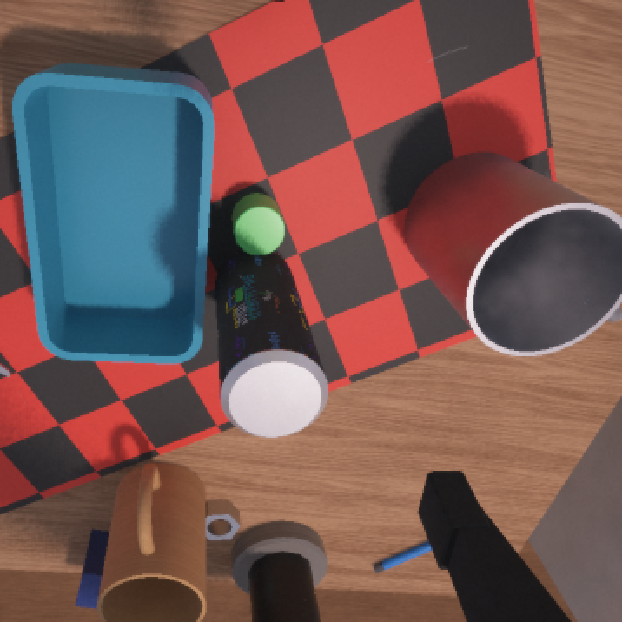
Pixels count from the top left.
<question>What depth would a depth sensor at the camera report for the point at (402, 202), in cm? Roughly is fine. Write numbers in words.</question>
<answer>thirty-seven centimetres</answer>
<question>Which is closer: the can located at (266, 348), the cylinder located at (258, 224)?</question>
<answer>the can</answer>
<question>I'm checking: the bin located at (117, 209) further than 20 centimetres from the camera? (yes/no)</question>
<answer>yes</answer>
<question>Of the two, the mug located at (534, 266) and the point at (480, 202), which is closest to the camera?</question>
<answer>the point at (480, 202)</answer>
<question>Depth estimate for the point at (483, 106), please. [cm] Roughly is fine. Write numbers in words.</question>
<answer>thirty-six centimetres</answer>
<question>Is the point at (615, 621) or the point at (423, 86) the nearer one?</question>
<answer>the point at (423, 86)</answer>
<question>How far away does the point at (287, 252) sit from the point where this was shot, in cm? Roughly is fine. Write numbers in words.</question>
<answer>thirty-eight centimetres</answer>
